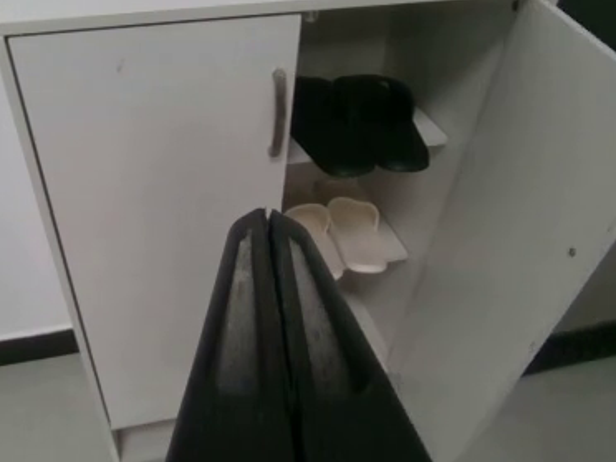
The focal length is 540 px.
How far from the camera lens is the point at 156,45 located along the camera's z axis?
16.39 inches

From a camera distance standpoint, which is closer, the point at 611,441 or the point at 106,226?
the point at 106,226

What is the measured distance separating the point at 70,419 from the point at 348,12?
0.800 m

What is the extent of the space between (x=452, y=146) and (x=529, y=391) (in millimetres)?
650

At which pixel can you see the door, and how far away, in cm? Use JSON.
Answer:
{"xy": [557, 196], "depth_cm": 55.7}

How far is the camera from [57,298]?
904 mm

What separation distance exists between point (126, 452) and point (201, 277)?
1.427 feet

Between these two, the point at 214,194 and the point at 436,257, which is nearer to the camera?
the point at 214,194

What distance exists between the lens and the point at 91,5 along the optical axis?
0.387 meters

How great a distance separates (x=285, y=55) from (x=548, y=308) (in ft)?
1.192

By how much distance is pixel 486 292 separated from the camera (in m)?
0.677

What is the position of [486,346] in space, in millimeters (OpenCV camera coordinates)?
(210, 140, 693)

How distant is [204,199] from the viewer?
1.758 ft

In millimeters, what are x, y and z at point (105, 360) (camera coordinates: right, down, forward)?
(-253, 160, 644)

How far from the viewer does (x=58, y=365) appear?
97.8 cm

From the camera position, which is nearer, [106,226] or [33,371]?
[106,226]

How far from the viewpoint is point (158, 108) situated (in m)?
0.452

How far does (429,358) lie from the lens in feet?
2.669
